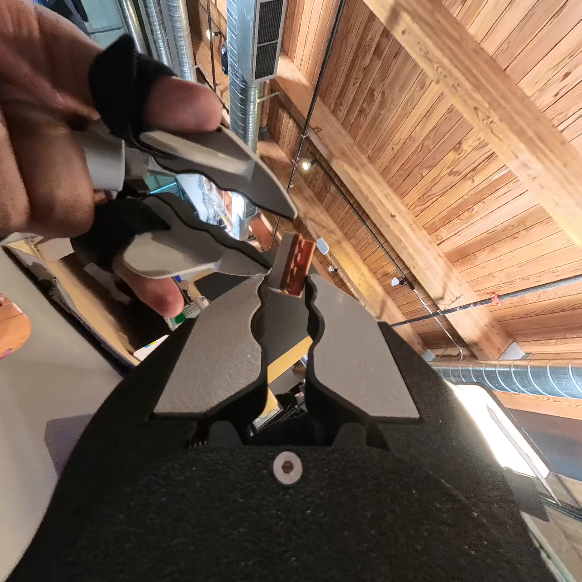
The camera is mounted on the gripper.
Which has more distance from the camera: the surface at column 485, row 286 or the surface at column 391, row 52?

That would be the surface at column 485, row 286.

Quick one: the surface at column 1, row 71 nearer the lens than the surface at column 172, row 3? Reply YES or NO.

YES

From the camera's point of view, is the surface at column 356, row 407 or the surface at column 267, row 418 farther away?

The surface at column 267, row 418, I'd say.

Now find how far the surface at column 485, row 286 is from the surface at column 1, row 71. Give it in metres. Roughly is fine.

About 3.3 metres, straight-line.

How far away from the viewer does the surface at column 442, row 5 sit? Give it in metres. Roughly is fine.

I'd say 1.8 metres.

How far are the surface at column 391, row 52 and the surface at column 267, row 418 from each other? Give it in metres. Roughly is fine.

3.4 metres or so.

